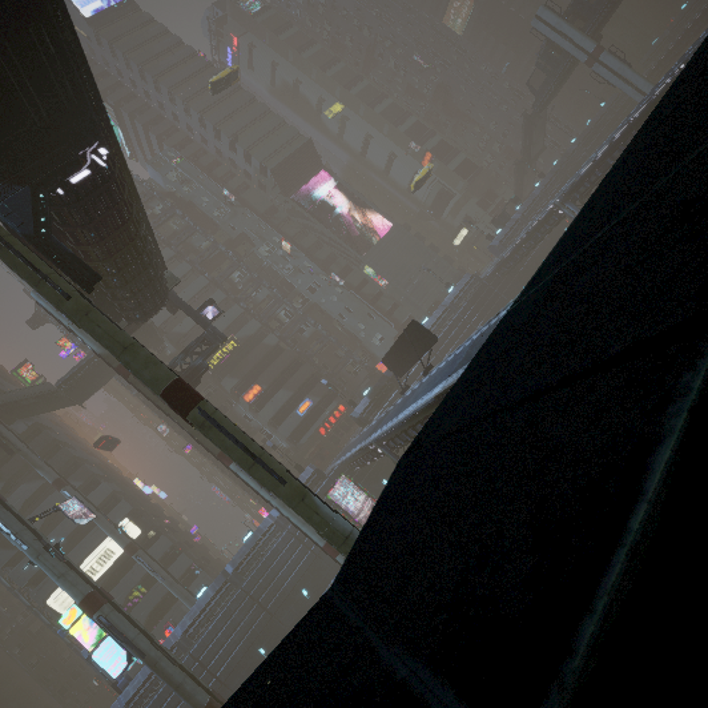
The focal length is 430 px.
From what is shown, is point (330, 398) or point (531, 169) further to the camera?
point (531, 169)

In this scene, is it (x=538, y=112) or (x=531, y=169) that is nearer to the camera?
(x=538, y=112)

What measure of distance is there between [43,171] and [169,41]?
224 feet

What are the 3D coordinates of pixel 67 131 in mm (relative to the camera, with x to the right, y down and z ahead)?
(-10781, -8344, 16097)

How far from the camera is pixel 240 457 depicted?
42.1ft

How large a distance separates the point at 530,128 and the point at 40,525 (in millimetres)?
80235

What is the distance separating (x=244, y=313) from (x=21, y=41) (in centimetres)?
4318

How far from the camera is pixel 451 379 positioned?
1647cm

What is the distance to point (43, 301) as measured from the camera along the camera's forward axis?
94.0 feet

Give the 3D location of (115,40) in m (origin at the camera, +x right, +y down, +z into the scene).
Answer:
(-36.06, -47.10, 65.28)

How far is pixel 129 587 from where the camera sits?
143ft

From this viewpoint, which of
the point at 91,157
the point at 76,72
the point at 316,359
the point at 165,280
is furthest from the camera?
the point at 316,359

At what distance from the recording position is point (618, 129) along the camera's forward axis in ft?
116

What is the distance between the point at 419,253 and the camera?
6604 cm

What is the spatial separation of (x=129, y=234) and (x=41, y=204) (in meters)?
5.46

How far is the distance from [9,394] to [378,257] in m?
48.0

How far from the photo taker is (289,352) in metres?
54.5

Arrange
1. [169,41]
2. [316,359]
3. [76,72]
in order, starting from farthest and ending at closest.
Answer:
[169,41] > [316,359] > [76,72]

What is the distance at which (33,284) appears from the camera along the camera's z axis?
533 inches

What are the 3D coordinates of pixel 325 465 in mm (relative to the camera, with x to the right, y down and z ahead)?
(-3692, 14136, 53432)

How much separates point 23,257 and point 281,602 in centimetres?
3380

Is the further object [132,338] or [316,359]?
[316,359]

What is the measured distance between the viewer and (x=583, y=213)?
202cm
